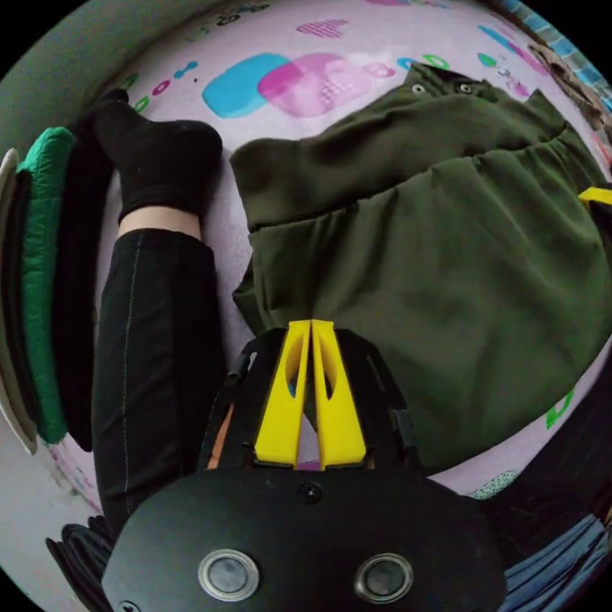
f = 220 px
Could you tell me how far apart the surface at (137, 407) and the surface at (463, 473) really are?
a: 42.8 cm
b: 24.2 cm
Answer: a
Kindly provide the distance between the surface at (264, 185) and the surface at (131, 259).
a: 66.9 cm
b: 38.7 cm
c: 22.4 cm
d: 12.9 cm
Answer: d
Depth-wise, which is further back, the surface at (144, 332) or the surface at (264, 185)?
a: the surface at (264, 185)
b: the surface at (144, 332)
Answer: a
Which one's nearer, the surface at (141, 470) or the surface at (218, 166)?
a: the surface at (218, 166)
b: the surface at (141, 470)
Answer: b
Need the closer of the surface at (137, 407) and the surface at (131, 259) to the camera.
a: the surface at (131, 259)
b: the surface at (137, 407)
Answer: b
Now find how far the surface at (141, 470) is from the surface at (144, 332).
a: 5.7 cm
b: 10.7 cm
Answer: b
